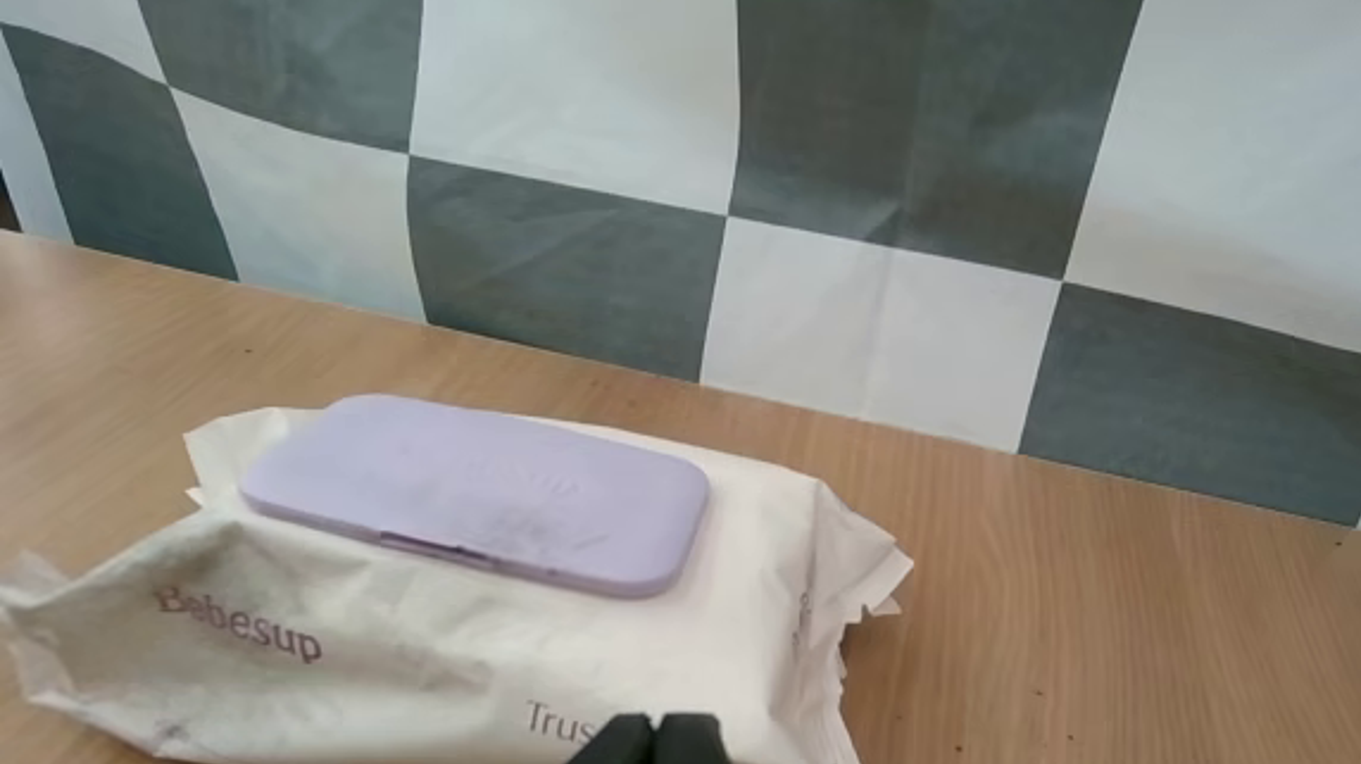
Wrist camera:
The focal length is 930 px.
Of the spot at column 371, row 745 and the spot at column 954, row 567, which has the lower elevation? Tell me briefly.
It's the spot at column 954, row 567.
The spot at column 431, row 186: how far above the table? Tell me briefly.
It's 2.7 in up.
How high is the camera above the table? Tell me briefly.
The camera is at 8.3 in.
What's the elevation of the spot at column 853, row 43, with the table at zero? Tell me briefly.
It's 6.3 in up.
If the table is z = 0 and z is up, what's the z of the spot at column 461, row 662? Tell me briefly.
Its height is 2.3 in.
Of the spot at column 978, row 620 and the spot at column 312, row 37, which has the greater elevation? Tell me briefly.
The spot at column 312, row 37 is higher.
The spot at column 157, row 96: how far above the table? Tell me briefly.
It's 3.2 in up.
